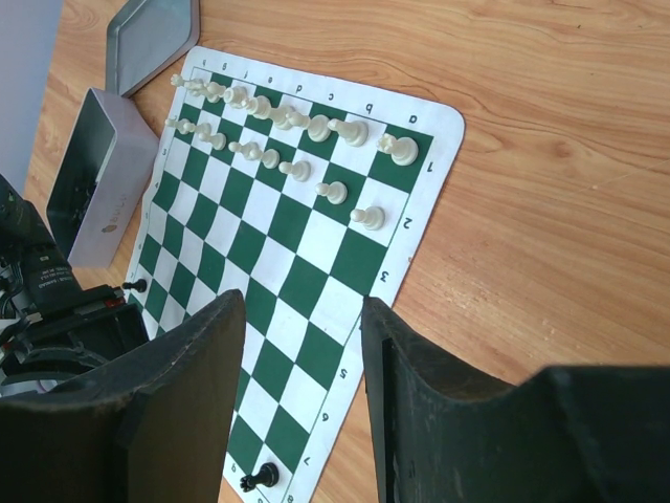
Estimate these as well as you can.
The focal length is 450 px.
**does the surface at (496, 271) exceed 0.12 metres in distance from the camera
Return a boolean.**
true

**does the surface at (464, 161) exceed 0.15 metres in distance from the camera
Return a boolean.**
true

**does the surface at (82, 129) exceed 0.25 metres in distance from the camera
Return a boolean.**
true

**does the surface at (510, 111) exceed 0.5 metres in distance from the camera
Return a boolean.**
false

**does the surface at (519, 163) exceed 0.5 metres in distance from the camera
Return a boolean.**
false

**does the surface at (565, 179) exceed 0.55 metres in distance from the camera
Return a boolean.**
false

